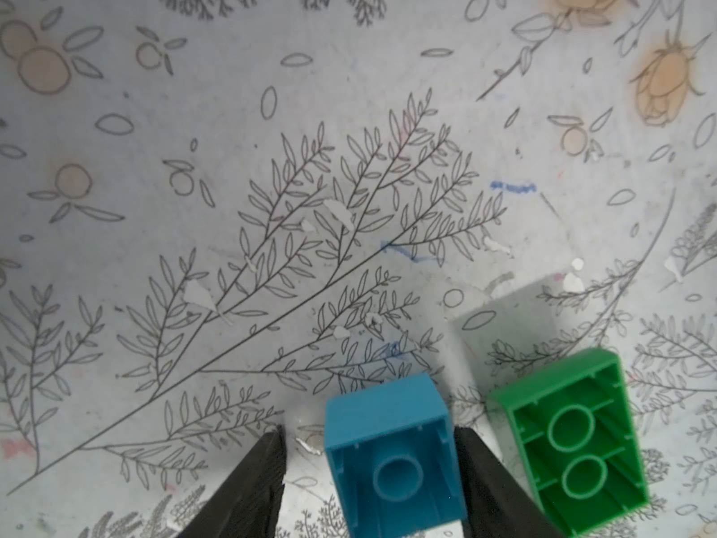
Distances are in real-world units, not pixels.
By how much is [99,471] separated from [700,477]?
210 millimetres

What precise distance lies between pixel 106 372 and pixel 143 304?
23 mm

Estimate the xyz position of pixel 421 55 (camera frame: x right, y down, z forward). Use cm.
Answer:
(1.7, -5.2, 7.9)

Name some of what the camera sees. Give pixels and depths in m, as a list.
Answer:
- green brick (575, 432): 0.085 m
- light blue brick (390, 447): 0.079 m

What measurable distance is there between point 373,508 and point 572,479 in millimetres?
59

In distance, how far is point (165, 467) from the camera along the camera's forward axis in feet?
0.31

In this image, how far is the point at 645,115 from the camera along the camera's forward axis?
8.6 centimetres

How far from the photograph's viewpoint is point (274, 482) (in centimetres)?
8.5

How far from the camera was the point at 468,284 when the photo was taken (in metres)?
0.09

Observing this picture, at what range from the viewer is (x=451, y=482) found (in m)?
0.08

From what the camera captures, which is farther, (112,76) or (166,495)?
(166,495)

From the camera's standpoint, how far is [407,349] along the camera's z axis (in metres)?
0.09

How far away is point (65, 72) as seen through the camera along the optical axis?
7.5 centimetres

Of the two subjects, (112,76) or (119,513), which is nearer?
(112,76)

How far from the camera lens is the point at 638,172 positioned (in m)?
0.09

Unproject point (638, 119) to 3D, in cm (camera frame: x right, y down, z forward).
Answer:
(8.1, -4.0, 8.6)
